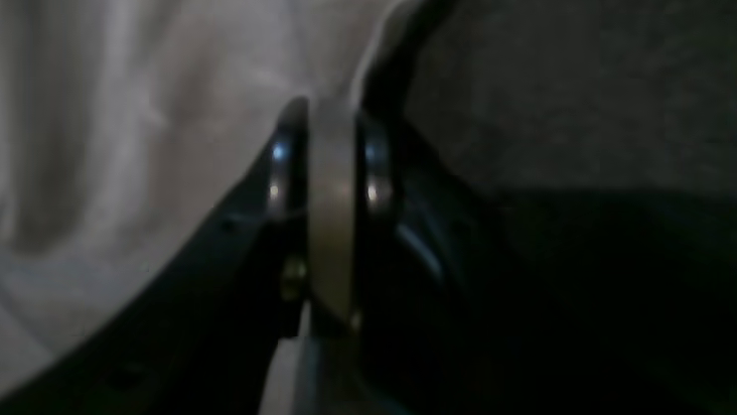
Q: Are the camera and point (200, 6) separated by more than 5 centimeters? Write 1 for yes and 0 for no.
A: 1
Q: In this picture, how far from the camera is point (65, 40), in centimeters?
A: Somewhere near 13.1 centimeters.
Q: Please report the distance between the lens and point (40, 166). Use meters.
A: Depth: 0.132 meters.
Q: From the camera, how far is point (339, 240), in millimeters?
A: 88 millimeters or so.
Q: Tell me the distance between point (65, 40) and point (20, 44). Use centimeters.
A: The distance is about 1.1 centimeters.
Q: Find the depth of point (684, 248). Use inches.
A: 4.0 inches from the camera.
